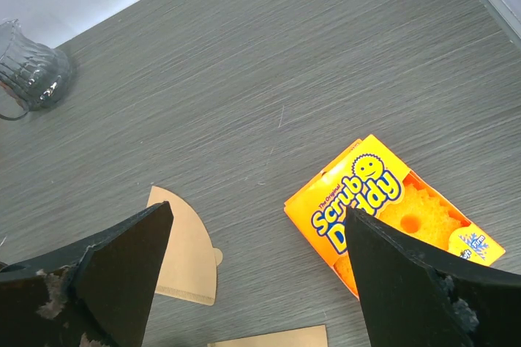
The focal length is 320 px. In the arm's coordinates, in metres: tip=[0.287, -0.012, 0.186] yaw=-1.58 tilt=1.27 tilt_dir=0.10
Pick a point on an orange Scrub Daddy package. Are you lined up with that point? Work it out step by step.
Orange Scrub Daddy package: at (368, 182)
Spot straight below the gripper: (321, 257)
Error right in the picture ≈ 0.052 m
Error up in the picture ≈ 0.054 m
Picture right, in the arm's axes = (cos(yaw), sin(yaw)) = (cos(-1.58), sin(-1.58)) = (-0.009, -1.000)
Picture up, in the arm's axes = (-sin(yaw), cos(yaw)) = (1.000, -0.009)
Move = error right × picture right + error up × picture up = 0.052 × (-0.009, -1.000) + 0.054 × (1.000, -0.009) = (0.054, -0.052) m
New position = tip + move = (0.287, -0.012) + (0.054, -0.052) = (0.341, -0.064) m
Distance to move = √(0.054² + (-0.052)²) = 0.075 m
Lined up (within 0.02 m)? 0.075 ≥ 0.02, so no
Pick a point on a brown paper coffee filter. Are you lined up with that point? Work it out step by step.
Brown paper coffee filter: at (187, 276)
Spot straight below the gripper: (321, 257)
Error right in the picture ≈ -0.144 m
Error up in the picture ≈ -0.015 m
Picture right, in the arm's axes = (cos(yaw), sin(yaw)) = (cos(-1.58), sin(-1.58)) = (-0.009, -1.000)
Picture up, in the arm's axes = (-sin(yaw), cos(yaw)) = (1.000, -0.009)
Move = error right × picture right + error up × picture up = -0.144 × (-0.009, -1.000) + (-0.015) × (1.000, -0.009) = (-0.014, 0.144) m
New position = tip + move = (0.287, -0.012) + (-0.014, 0.144) = (0.273, 0.132) m
Distance to move = √((-0.014)² + 0.144²) = 0.145 m
Lined up (within 0.02 m)? 0.145 ≥ 0.02, so no
